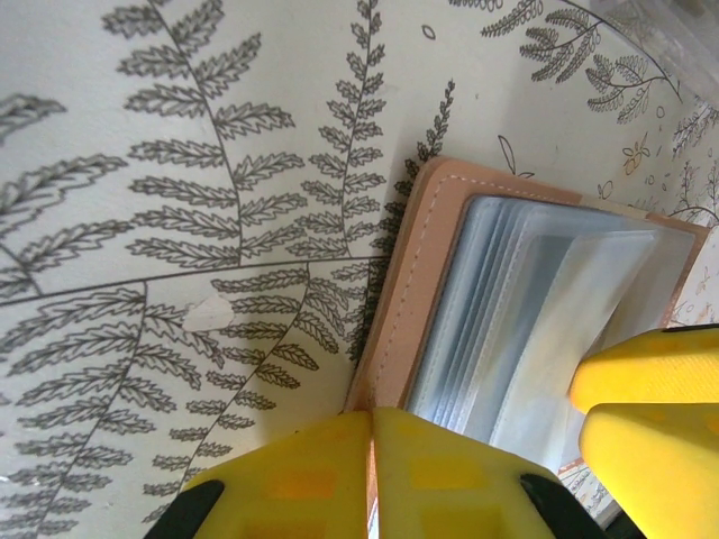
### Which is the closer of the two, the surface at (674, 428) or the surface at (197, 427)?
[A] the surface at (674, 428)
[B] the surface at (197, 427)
B

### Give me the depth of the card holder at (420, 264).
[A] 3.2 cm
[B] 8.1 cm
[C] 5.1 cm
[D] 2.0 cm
B

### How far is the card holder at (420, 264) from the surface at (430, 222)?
0.8 cm

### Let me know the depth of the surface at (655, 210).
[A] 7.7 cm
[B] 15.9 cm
B

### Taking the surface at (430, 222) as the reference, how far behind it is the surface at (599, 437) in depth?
2.9 cm

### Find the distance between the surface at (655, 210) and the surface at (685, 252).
1.9 cm

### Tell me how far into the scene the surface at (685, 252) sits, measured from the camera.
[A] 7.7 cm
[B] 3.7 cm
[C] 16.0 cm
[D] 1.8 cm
C

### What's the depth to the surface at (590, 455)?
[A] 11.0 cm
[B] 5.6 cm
A

